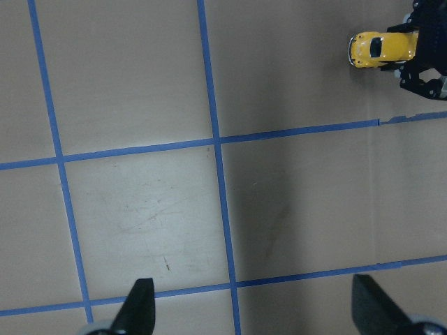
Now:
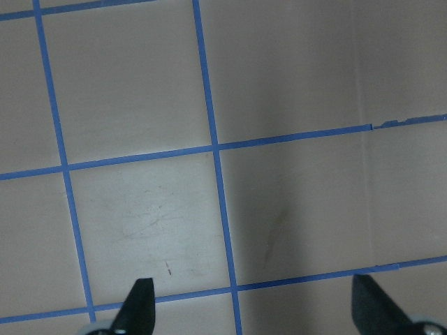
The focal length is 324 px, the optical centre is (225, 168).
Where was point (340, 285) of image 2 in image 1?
[340, 284]
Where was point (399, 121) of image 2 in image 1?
[407, 117]
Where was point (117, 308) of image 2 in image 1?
[114, 303]
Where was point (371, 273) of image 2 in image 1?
[371, 272]
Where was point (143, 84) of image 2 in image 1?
[142, 72]
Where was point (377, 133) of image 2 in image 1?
[384, 129]
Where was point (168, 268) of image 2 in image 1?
[167, 263]
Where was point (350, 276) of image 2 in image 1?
[351, 274]
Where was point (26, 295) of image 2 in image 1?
[20, 289]
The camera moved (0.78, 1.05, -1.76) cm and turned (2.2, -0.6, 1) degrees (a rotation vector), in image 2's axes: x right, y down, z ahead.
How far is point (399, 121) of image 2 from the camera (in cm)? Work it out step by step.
In image 1: (407, 117)
Lens distortion: small
Without the rotation = (407, 117) rotated by (-2.2, 0.6, -1) degrees = (410, 126)
Disparity in x = 410 - 399 = 11 px
Pixels from centre = 410 - 225 = 185 px
Depth = (focal length * move right - pixels from centre * move ahead) / disparity = (324 * 0.78 - 185 * (-1.76)) / 11 = (252.72 - (-325.6)) / 11 = 578.32 / 11 = 52.6 cm
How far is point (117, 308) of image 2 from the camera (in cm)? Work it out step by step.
In image 1: (114, 303)
Lens distortion: small
Without the rotation = (114, 303) rotated by (-2.2, 0.6, -1) degrees = (118, 319)
Disparity in y = 319 - 308 = 11 px
Pixels from centre = 319 - 168 = 151 px
Depth = (focal length * move down - pixels from centre * move ahead) / disparity = (324 * 1.05 - 151 * (-1.76)) / 11 = (340.2 - (-265.76)) / 11 = 605.96 / 11 = 55.1 cm
